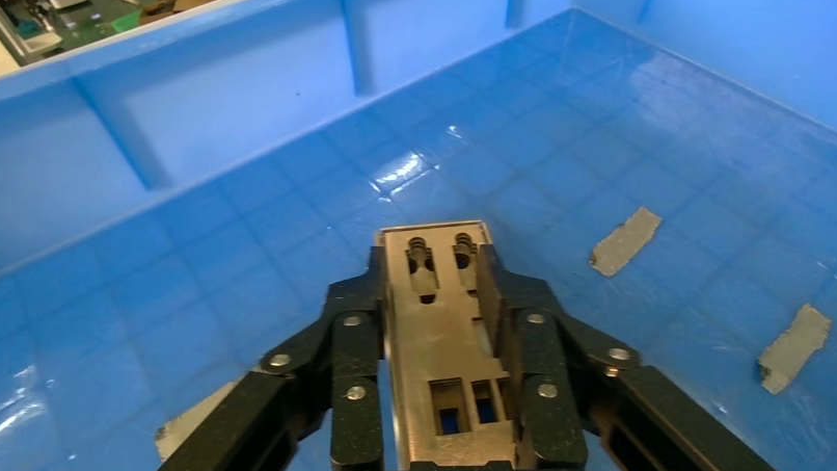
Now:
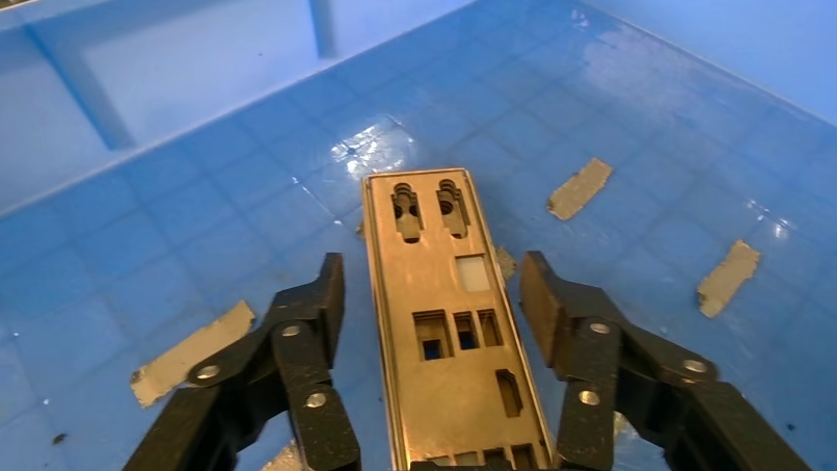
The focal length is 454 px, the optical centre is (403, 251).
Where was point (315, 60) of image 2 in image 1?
[352, 98]
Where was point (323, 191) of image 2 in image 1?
[356, 238]
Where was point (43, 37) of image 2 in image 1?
[88, 87]
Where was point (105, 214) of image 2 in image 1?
[139, 256]
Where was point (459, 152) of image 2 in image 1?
[496, 199]
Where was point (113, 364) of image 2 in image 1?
[140, 417]
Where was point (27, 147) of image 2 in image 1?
[69, 190]
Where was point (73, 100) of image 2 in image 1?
[113, 145]
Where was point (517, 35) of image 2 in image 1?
[560, 71]
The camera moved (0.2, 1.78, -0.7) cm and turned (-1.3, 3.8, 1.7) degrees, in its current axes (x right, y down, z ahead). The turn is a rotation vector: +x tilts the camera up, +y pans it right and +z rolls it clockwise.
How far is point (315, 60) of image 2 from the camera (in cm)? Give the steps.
Match in image 1: (352, 98)
Lens distortion: small
Without the rotation = (352, 98) rotated by (1.3, -3.8, -1.7) degrees = (316, 87)
Parallax in y = 87 - 60 = 27 px
Pixels from centre = 87 - 251 = -164 px
Depth = (focal length * move down - pixels from centre * move ahead) / parallax = (454 * 1.78 - (-164) * (-0.7)) / 27 = (808.12 - 114.8) / 27 = 693.32 / 27 = 25.7 cm
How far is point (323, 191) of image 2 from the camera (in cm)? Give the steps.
Match in image 1: (356, 238)
Lens distortion: small
Without the rotation = (356, 238) rotated by (1.3, -3.8, -1.7) degrees = (325, 229)
Parallax in y = 229 - 191 = 38 px
Pixels from centre = 229 - 251 = -22 px
Depth = (focal length * move down - pixels from centre * move ahead) / parallax = (454 * 1.78 - (-22) * (-0.7)) / 38 = (808.12 - 15.4) / 38 = 792.72 / 38 = 20.9 cm
